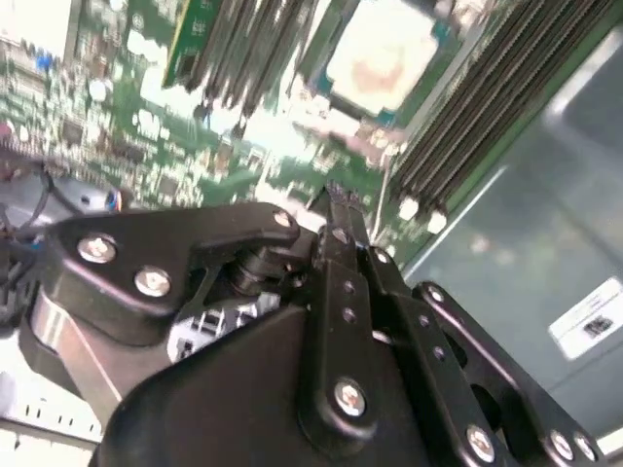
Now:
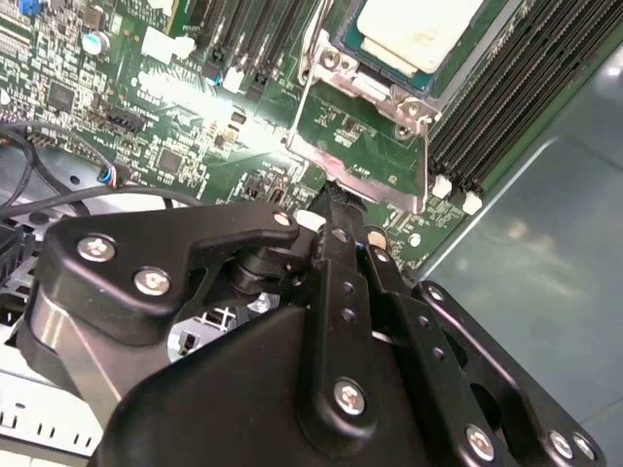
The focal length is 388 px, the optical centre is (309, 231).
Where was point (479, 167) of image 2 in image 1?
[443, 190]
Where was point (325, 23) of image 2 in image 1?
[299, 70]
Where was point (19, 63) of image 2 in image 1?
[36, 104]
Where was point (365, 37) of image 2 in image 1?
[335, 81]
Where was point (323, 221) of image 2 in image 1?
moved
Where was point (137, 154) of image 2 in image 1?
[139, 180]
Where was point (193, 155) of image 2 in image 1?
[188, 180]
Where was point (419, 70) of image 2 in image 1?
[384, 107]
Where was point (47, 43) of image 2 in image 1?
[59, 88]
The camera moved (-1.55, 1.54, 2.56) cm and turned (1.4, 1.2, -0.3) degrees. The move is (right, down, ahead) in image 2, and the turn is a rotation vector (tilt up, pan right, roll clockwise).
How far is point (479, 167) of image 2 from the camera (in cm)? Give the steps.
Match in image 1: (443, 190)
Lens distortion: small
Corrected for the turn = (443, 190) rotated by (-1.4, -1.2, 0.3) degrees = (434, 200)
Disparity in x = 434 - 479 = -45 px
Pixels from centre = 434 - 309 = 125 px
Depth = (focal length * move right - pixels from centre * move ahead) / disparity = (388 * (-1.55) - 125 * 2.56) / (-45) = (-601.4 - 320) / (-45) = -921.4 / (-45) = 20.5 cm
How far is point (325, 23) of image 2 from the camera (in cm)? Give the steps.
Match in image 1: (299, 70)
Lens distortion: small
Corrected for the turn = (299, 70) rotated by (-1.4, -1.2, 0.3) degrees = (292, 81)
Disparity in y = 81 - 23 = 58 px
Pixels from centre = 81 - 231 = -150 px
Depth = (focal length * move down - pixels from centre * move ahead) / disparity = (388 * 1.54 - (-150) * 2.56) / 58 = (597.52 - (-384)) / 58 = 981.52 / 58 = 16.9 cm
